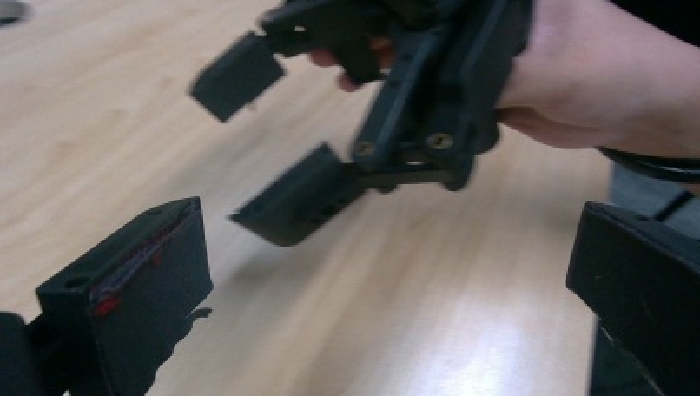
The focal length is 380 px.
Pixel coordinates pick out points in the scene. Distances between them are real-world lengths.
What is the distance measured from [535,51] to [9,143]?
1.005 ft

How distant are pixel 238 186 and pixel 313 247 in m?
0.067

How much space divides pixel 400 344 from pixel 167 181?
17.6 centimetres

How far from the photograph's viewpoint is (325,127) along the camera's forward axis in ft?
0.984

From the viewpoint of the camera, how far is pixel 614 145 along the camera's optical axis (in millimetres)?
183

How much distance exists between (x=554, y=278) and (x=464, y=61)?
0.632 feet

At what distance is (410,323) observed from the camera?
0.696 feet

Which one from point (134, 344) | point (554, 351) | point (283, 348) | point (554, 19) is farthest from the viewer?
point (554, 351)

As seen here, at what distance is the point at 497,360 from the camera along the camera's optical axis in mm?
207

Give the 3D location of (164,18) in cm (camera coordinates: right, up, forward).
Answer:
(-17.6, 17.0, 35.8)

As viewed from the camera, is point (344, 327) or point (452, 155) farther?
point (344, 327)

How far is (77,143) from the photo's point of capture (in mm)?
252

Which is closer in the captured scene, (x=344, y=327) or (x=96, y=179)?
(x=344, y=327)

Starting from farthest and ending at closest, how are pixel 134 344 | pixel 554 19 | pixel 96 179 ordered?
pixel 96 179 > pixel 554 19 > pixel 134 344

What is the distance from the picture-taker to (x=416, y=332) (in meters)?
0.209

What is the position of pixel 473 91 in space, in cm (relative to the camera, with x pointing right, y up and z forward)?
(3.7, 3.2, 11.3)

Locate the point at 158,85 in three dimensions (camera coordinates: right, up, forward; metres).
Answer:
(-0.151, 0.089, 0.298)

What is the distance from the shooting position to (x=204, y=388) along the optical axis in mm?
176

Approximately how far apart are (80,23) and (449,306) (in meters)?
0.383

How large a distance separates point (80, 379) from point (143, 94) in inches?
11.12

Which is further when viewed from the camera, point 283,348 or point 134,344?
point 283,348

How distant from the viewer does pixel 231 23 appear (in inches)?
14.54

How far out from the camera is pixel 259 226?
0.382ft
